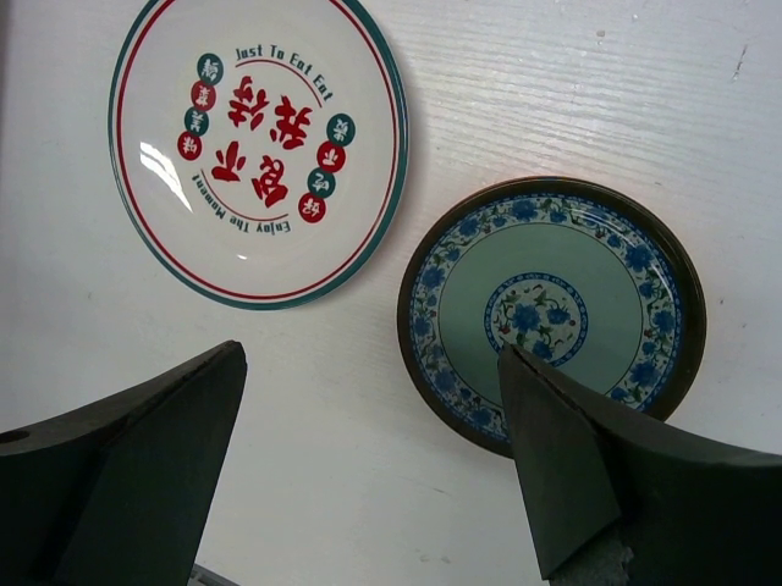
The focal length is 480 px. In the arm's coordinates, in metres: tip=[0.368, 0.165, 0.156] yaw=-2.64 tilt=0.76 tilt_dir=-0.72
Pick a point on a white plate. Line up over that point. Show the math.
White plate: at (259, 115)
Going straight down, the gripper lands at: (449, 291)
Error right in the picture ~ -0.123 m
Error up in the picture ~ 0.102 m
Picture right, in the arm's axes = (cos(yaw), sin(yaw)) = (cos(-2.64), sin(-2.64)) = (-0.877, -0.481)
Picture up, in the arm's axes = (-sin(yaw), cos(yaw)) = (0.481, -0.877)
Move = error right * picture right + error up * picture up = -0.123 * (-0.877, -0.481) + 0.102 * (0.481, -0.877) = (0.157, -0.030) m
New position = tip + move = (0.368, 0.165) + (0.157, -0.030) = (0.525, 0.135) m
Distance to move = sqrt(0.157**2 + (-0.030)**2) = 0.160 m
Lined up before moving (within 0.02 m)? 0.160 >= 0.02, so no
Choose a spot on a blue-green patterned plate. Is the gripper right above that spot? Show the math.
Blue-green patterned plate: at (555, 267)
Going straight down, the gripper lands at: (449, 291)
Error right in the picture ~ 0.055 m
Error up in the picture ~ 0.015 m
Picture right, in the arm's axes = (cos(yaw), sin(yaw)) = (cos(-2.64), sin(-2.64)) = (-0.877, -0.481)
Picture up, in the arm's axes = (-sin(yaw), cos(yaw)) = (0.481, -0.877)
Move = error right * picture right + error up * picture up = 0.055 * (-0.877, -0.481) + 0.015 * (0.481, -0.877) = (-0.041, -0.040) m
New position = tip + move = (0.368, 0.165) + (-0.041, -0.040) = (0.327, 0.125) m
Distance to move = sqrt((-0.041)**2 + (-0.040)**2) = 0.057 m
Lined up (within 0.02 m)? 0.057 >= 0.02, so no
